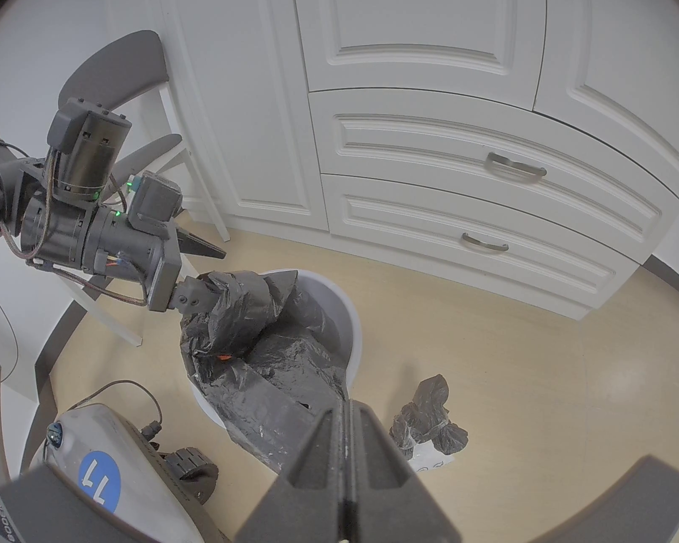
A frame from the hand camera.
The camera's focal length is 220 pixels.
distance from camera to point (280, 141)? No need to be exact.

48 cm.

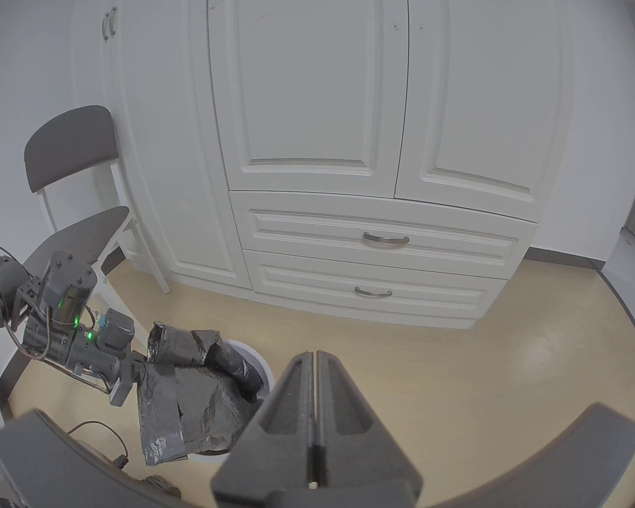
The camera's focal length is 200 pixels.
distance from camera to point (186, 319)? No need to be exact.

67 cm.

